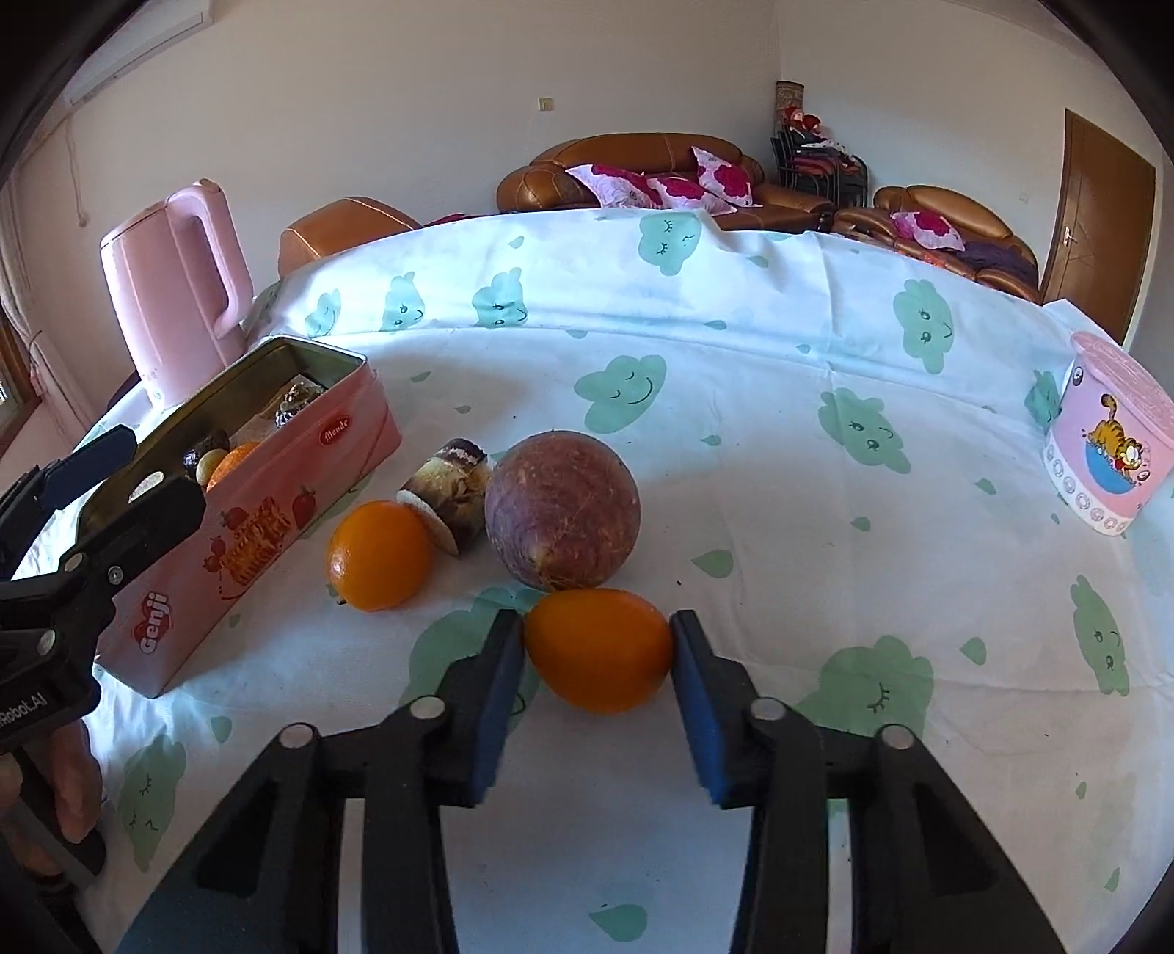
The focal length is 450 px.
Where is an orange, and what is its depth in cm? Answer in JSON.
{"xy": [601, 647], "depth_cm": 10.4}
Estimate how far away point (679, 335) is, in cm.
25.6
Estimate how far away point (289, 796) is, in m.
0.047
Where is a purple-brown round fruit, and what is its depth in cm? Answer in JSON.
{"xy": [560, 498], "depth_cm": 11.8}
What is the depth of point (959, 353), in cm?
20.0
